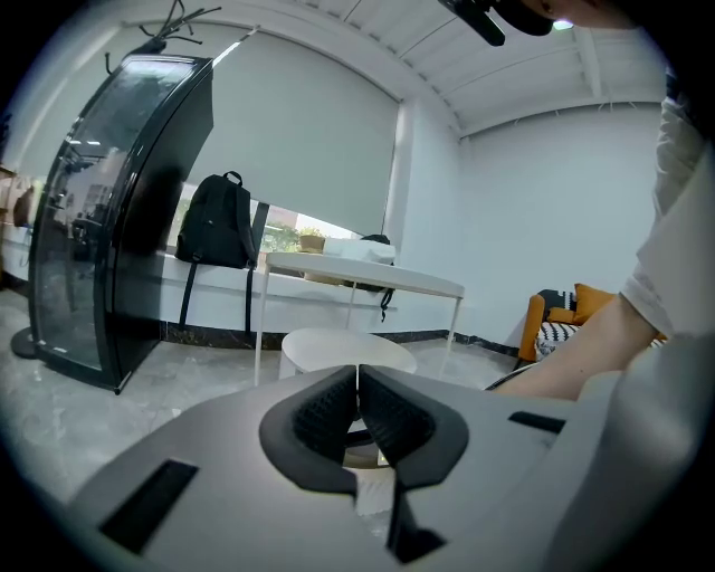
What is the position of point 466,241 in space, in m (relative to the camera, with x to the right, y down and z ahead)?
(1.326, -0.489, 1.792)

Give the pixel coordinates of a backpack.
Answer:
(218, 225)

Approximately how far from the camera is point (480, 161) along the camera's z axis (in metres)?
1.649

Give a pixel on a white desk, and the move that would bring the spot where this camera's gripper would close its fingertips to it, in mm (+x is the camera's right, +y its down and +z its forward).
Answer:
(358, 274), offset (-4, -67, 153)

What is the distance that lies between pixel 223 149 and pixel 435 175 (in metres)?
1.792

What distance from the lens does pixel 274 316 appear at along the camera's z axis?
0.809 meters

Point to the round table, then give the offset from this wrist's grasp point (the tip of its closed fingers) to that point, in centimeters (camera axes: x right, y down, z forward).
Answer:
(336,350), offset (-6.8, 16.6, 41.6)

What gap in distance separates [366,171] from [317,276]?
0.999 m

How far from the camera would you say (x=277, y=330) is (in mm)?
824

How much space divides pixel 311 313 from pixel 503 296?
1.844 metres

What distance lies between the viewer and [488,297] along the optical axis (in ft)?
5.056

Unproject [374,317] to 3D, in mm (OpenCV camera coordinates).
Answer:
(137, 250, 1181)

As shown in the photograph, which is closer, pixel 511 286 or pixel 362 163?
pixel 362 163

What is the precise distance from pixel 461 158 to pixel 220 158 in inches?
108.74

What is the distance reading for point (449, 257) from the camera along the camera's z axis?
1.665 meters

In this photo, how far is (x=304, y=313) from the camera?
895 millimetres

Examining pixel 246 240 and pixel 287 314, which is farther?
pixel 287 314

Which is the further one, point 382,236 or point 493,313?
point 493,313

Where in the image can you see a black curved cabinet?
(113,213)

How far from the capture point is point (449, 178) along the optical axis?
162.1 centimetres

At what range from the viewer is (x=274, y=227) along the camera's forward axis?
1006 mm
